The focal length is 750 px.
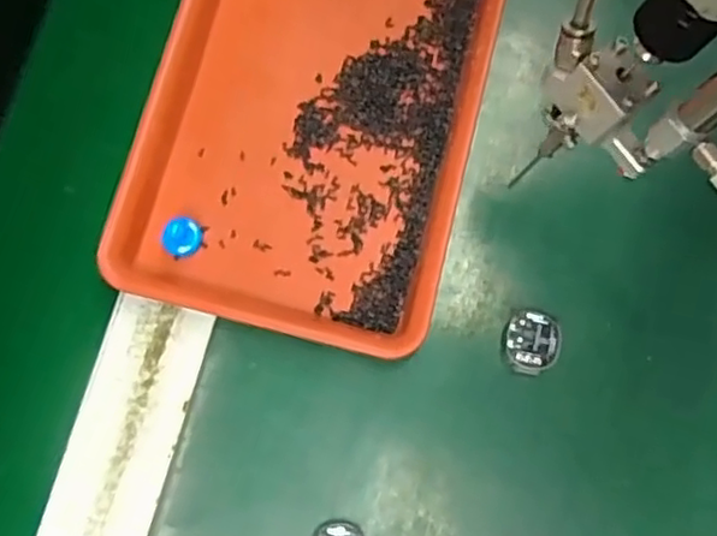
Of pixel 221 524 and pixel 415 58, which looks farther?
pixel 415 58

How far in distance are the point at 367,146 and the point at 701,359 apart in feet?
0.627

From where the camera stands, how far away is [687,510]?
13.96 inches

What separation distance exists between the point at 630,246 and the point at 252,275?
18.2 centimetres

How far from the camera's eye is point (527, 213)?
366 millimetres

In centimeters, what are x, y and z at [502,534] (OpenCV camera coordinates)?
(6.6, 12.1, 35.1)

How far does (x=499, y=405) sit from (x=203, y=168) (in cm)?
18.5

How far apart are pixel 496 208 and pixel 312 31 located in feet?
0.436

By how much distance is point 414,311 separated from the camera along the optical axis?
353mm

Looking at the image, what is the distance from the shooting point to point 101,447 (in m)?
0.358

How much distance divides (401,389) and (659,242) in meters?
0.141

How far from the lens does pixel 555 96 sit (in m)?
0.269

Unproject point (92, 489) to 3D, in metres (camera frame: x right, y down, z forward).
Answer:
(-0.123, 0.102, 0.354)

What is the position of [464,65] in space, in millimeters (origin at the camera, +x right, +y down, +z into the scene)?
(54, -104, 380)

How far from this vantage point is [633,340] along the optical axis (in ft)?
1.189

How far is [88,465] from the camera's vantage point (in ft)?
1.174

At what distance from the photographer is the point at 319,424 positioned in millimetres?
355

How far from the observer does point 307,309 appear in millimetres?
364

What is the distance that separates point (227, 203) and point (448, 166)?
110mm
